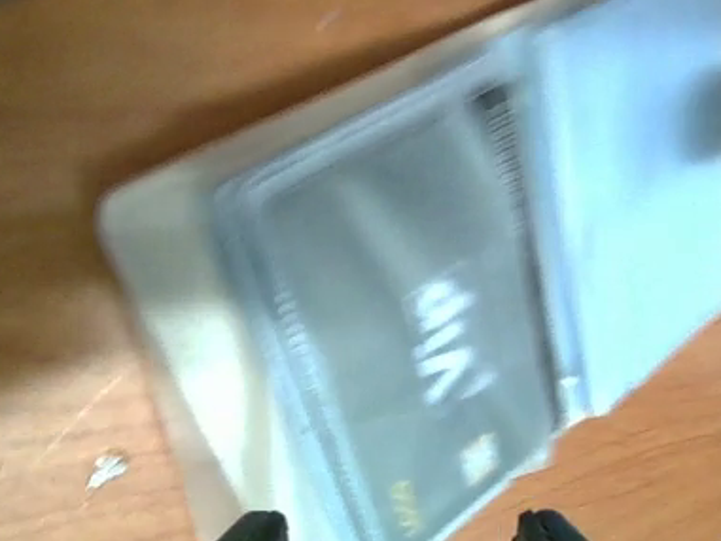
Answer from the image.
Q1. does the camera sit more than 6 centimetres from the black credit card at (x=386, y=341)
Reply YES or NO.
A1. YES

Q2. Where along the depth axis is point (x=65, y=540), counting from the camera?
A2. 12.4 centimetres

Q3. What's the camera's distance to point (x=415, y=29)?
A3. 13.2 centimetres

Q4. Give me the depth of point (x=407, y=261).
A4. 13.2 centimetres

